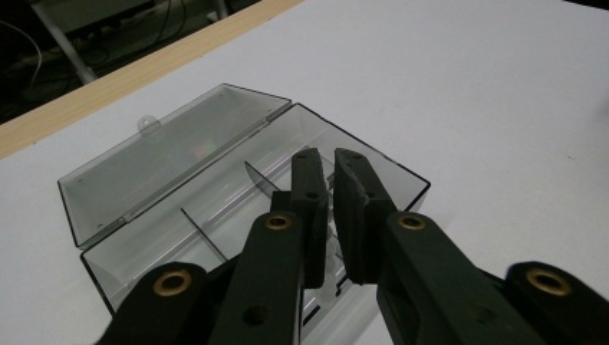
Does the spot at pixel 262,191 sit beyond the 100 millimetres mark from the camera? yes
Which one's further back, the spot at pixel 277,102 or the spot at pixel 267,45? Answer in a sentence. Depth comparison of the spot at pixel 277,102 and the spot at pixel 267,45: the farther is the spot at pixel 267,45.
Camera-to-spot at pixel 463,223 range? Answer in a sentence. The estimated depth of the spot at pixel 463,223 from the camera is 228 millimetres.
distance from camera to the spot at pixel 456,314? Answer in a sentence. The spot at pixel 456,314 lies at roughly 49 millimetres from the camera.
